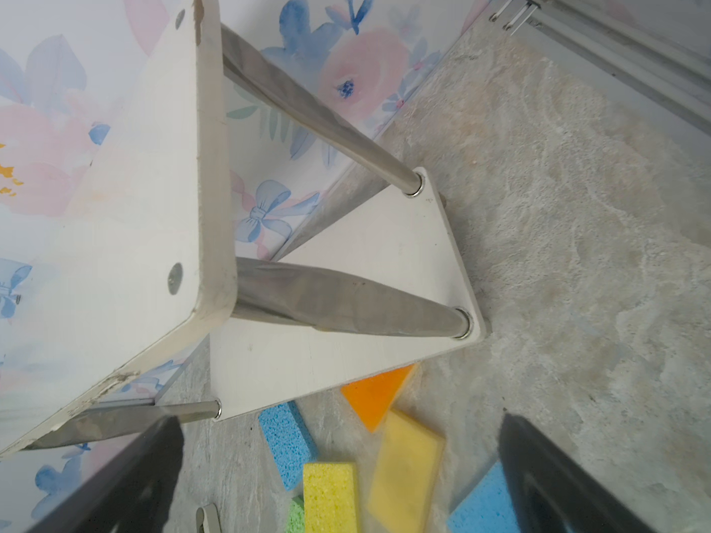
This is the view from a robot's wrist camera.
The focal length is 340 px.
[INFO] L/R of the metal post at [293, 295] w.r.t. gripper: left
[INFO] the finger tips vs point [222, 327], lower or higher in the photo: lower
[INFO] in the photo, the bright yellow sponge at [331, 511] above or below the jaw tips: below
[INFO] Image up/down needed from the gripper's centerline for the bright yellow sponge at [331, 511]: down
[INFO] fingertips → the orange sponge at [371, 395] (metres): 0.379
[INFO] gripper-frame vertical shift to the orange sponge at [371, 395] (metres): down 0.281
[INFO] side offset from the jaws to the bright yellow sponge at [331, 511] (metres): left 0.009
